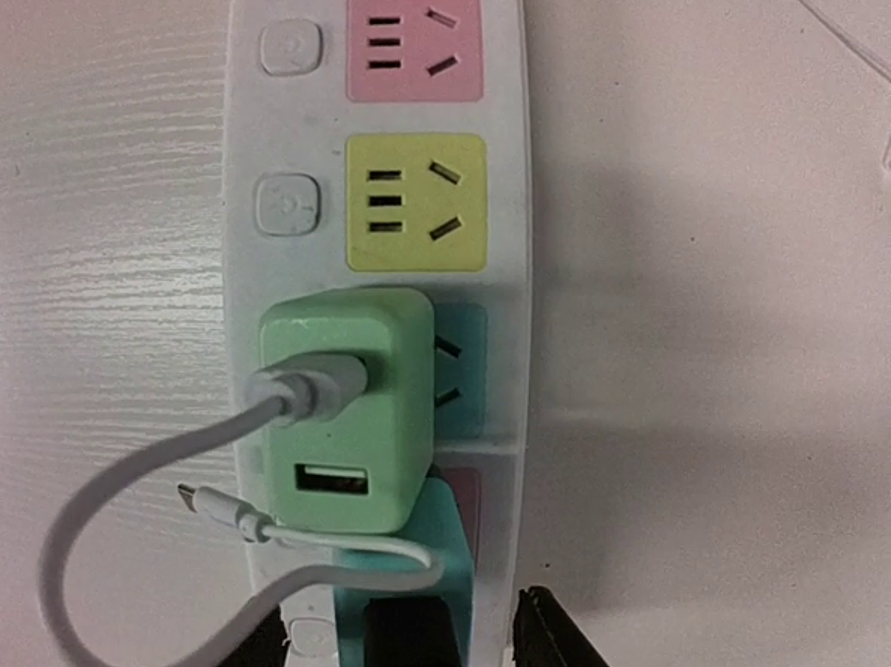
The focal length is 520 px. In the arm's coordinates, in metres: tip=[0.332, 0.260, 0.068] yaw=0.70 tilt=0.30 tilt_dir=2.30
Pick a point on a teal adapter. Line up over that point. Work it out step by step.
Teal adapter: at (445, 538)
Going straight down, the gripper lands at: (396, 621)
Offset right in the image ~ 0.009 m
Offset up in the image ~ 0.021 m
Image right, in the arm's axes = (cos(yaw), sin(yaw)) = (cos(0.70), sin(0.70)) = (0.765, 0.644)
Image up, in the arm's axes = (-sin(yaw), cos(yaw)) = (-0.644, 0.765)
Move = offset right * image right + offset up * image up = 0.009 * (0.765, 0.644) + 0.021 * (-0.644, 0.765) = (-0.007, 0.022) m
Goal = tip + move = (0.332, 0.260) + (-0.007, 0.022) = (0.325, 0.282) m
Distance to move = sqrt((-0.007)**2 + 0.022**2) = 0.023 m
Lined up before the move (within 0.02 m)? 0.023 >= 0.02, so no
